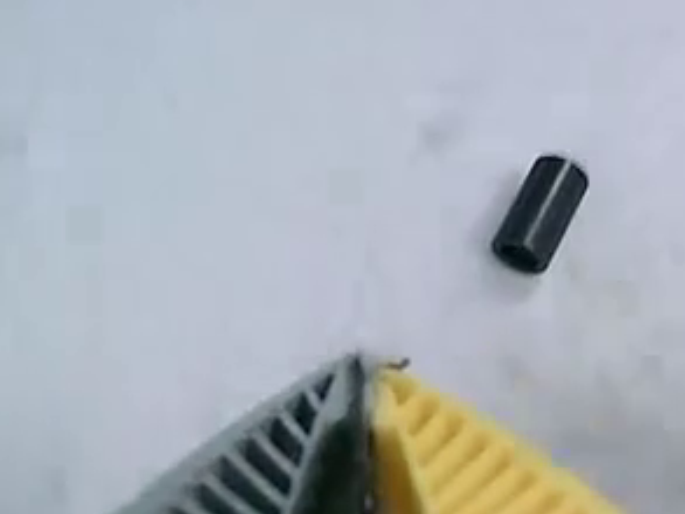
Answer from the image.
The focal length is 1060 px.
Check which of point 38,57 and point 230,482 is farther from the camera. point 38,57
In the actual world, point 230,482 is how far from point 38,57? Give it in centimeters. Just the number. 25.4
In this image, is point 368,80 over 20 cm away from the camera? yep
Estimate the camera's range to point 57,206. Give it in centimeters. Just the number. 30.6
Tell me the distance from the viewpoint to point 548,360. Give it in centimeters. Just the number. 27.3
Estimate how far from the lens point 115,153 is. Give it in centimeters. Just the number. 31.3
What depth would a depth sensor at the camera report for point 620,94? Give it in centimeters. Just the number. 30.6
